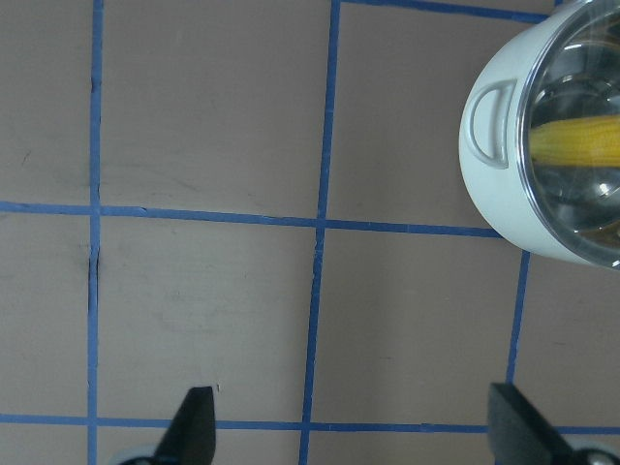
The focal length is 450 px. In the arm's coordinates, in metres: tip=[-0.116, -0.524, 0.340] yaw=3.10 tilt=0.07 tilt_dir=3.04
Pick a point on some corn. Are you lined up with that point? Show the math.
Corn: at (579, 140)
Where the gripper would land: (301, 252)
Error right in the picture ≈ 0.255 m
Error up in the picture ≈ 0.115 m
Picture right, in the arm's axes = (cos(yaw), sin(yaw)) = (cos(3.10), sin(3.10)) = (-0.999, 0.042)
Picture up, in the arm's axes = (-sin(yaw), cos(yaw)) = (-0.042, -0.999)
Move = error right * picture right + error up * picture up = 0.255 * (-0.999, 0.042) + 0.115 * (-0.042, -0.999) = (-0.260, -0.104) m
Target = tip + move = (-0.116, -0.524) + (-0.260, -0.104) = (-0.376, -0.628) m
Distance to move = sqrt((-0.260)^2 + (-0.104)^2) = 0.280 m
Lined up (within 0.02 m)? 0.280 >= 0.02, so no
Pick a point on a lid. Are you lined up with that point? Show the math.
Lid: at (569, 123)
Where the gripper would land: (301, 252)
Error right in the picture ≈ 0.251 m
Error up in the picture ≈ 0.132 m
Picture right, in the arm's axes = (cos(yaw), sin(yaw)) = (cos(3.10), sin(3.10)) = (-0.999, 0.042)
Picture up, in the arm's axes = (-sin(yaw), cos(yaw)) = (-0.042, -0.999)
Move = error right * picture right + error up * picture up = 0.251 * (-0.999, 0.042) + 0.132 * (-0.042, -0.999) = (-0.256, -0.121) m
Target = tip + move = (-0.116, -0.524) + (-0.256, -0.121) = (-0.372, -0.645) m
Distance to move = sqrt((-0.256)^2 + (-0.121)^2) = 0.283 m
Lined up (within 0.02 m)? 0.283 >= 0.02, so no
